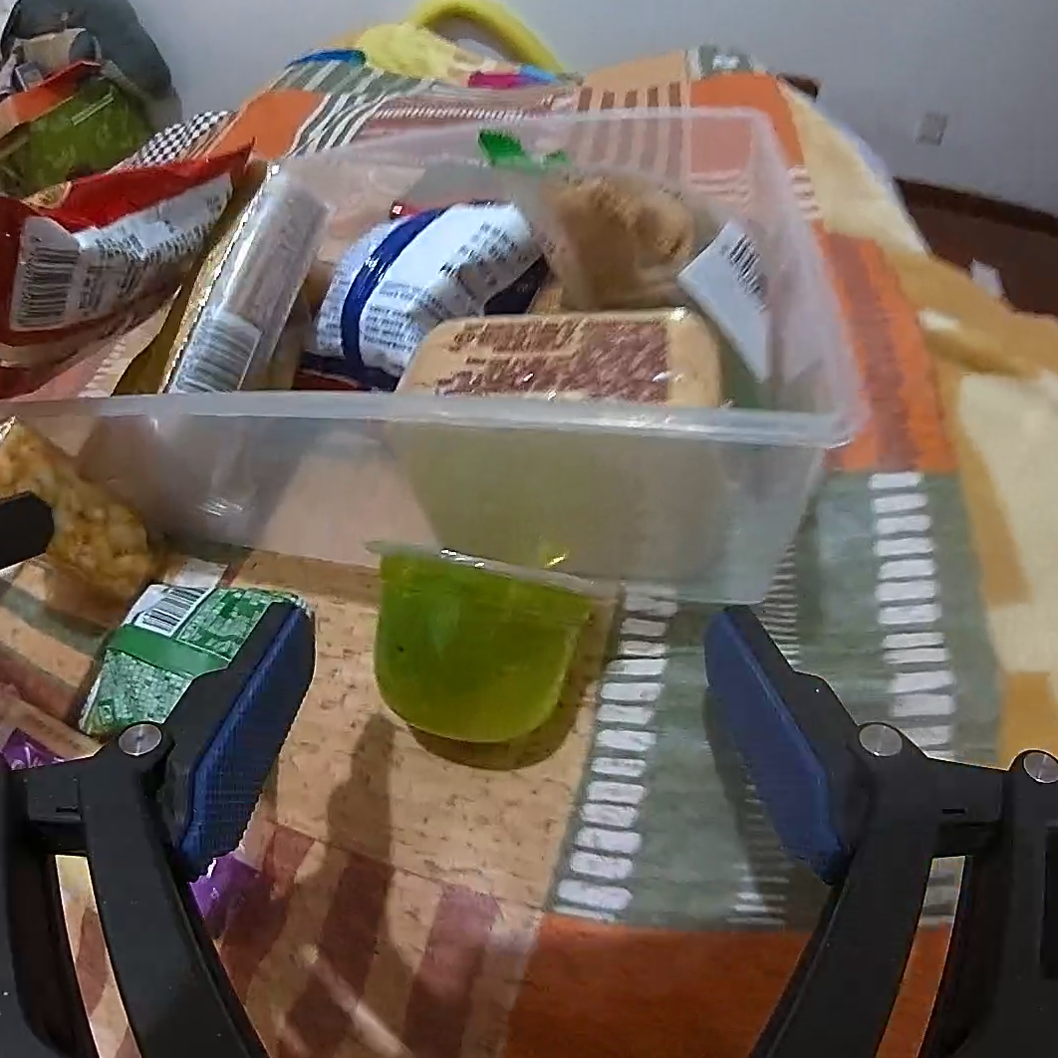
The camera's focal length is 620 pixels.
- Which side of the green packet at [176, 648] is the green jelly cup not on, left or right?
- left
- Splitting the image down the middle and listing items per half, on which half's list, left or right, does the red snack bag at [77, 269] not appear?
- right
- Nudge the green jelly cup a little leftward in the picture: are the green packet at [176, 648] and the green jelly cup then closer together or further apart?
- closer together
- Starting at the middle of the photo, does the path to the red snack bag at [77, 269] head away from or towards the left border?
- towards
